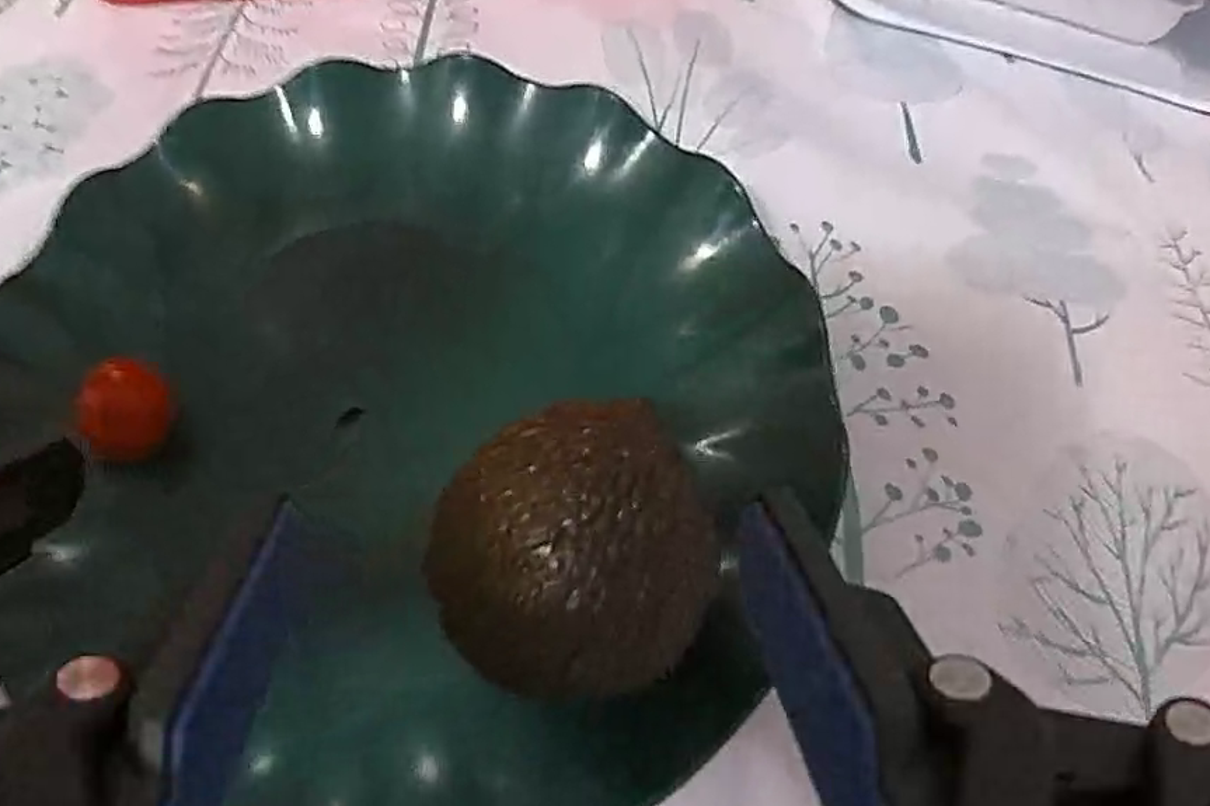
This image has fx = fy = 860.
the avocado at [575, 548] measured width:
0.057 metres.
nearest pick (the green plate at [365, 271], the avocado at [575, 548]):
The avocado.
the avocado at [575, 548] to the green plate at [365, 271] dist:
0.125 metres.
